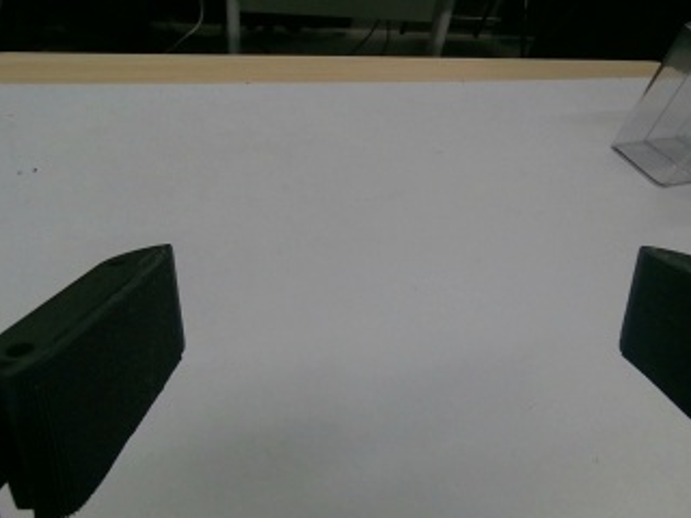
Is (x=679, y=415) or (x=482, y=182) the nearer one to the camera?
(x=679, y=415)

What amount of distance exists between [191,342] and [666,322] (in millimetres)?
183

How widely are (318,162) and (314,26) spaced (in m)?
1.932

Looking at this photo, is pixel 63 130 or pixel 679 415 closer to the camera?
pixel 679 415

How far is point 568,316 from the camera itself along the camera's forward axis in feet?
0.816

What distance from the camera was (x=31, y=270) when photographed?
0.754 feet

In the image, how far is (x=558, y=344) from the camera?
0.234 metres

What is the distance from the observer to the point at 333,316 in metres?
0.231

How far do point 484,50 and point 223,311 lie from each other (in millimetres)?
2357

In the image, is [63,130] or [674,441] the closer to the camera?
[674,441]

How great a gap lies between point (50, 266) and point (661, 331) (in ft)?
0.822

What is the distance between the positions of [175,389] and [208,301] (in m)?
0.048

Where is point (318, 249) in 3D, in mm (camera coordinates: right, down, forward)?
(-15, -5, 262)

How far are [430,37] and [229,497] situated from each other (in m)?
1.847

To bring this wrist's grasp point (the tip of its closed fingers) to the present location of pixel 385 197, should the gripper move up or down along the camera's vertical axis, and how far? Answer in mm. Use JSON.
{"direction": "up", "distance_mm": 42}

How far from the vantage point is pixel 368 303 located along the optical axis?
0.785 ft

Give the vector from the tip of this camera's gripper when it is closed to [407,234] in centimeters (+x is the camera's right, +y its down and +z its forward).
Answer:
(2.1, -1.7, 16.9)

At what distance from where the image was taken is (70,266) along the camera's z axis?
234mm

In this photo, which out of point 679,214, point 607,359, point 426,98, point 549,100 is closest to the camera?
point 607,359

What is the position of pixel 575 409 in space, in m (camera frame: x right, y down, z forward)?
(0.106, 0.069, 0.209)

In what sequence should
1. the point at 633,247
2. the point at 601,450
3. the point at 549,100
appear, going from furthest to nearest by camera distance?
the point at 549,100 > the point at 633,247 > the point at 601,450

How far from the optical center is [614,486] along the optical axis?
18.6cm

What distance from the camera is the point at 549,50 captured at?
1.398 m

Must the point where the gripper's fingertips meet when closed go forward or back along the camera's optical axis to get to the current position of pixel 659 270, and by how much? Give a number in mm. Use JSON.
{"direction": "back", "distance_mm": 28}

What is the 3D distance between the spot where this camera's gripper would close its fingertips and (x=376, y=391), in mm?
109

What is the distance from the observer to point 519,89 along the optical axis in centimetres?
44.7

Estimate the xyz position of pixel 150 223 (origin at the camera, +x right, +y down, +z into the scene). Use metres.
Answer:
(-0.106, -0.019, 0.262)
